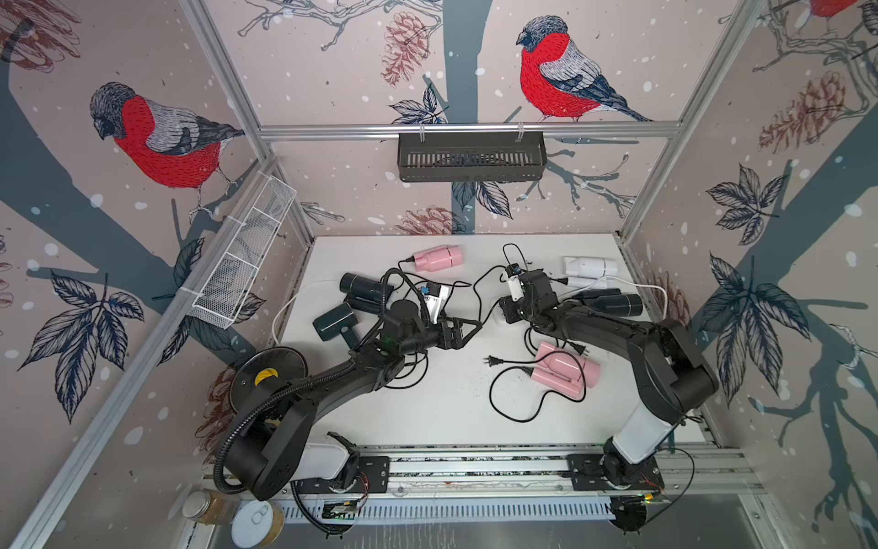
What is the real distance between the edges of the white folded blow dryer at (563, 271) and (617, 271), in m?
0.170
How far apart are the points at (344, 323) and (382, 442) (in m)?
0.327
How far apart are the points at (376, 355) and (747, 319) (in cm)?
80.1
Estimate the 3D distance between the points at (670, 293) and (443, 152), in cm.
79.9
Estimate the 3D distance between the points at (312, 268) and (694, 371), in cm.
108.9
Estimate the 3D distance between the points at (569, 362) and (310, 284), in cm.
81.7
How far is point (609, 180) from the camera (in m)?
1.102
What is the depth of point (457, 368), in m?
0.911
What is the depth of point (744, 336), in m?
0.742
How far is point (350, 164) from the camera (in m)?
1.046
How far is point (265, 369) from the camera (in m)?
0.767
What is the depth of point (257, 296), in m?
0.974
